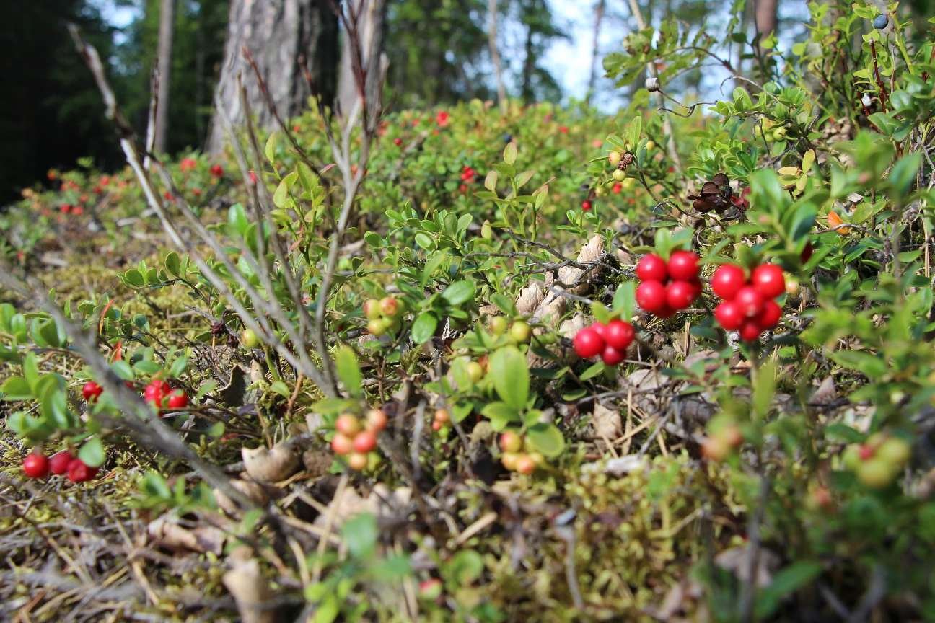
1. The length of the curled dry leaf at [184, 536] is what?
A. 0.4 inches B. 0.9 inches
B
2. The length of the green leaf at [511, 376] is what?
0.7 inches
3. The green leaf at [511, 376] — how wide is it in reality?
0.4 inches
